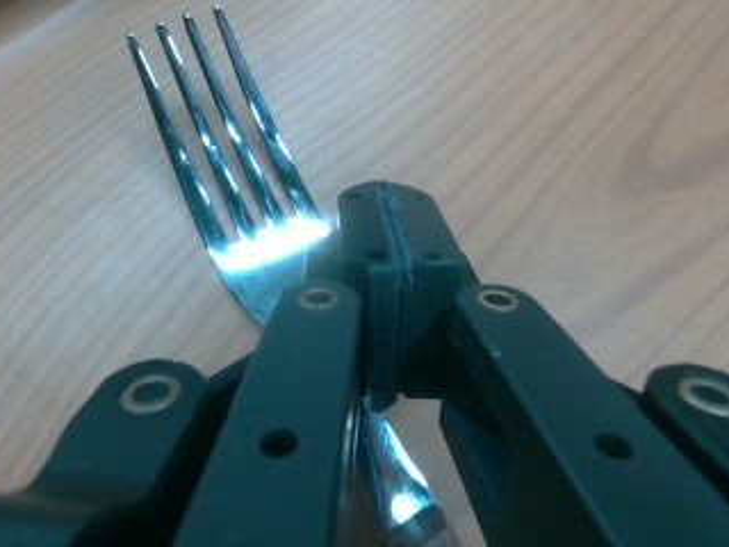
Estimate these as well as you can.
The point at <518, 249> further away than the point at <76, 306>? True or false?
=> true
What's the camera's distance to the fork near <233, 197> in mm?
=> 100 millimetres
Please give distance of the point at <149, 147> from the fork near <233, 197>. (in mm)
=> 20 millimetres
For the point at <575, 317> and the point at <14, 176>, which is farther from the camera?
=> the point at <575, 317>
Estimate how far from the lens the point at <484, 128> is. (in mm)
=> 117 millimetres
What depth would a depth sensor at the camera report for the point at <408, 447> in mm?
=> 103 millimetres
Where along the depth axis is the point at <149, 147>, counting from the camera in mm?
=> 98 millimetres
